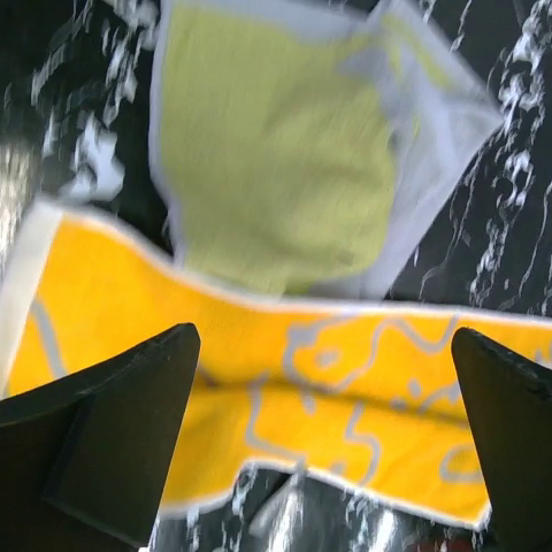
Along the tool's pointing axis, how far past the tip is the towel at (317, 131)?
1. 147 millimetres
2. 251 millimetres
1.
How far is the towel at (317, 131) laterally from where the fingertips are?
6 millimetres to the left
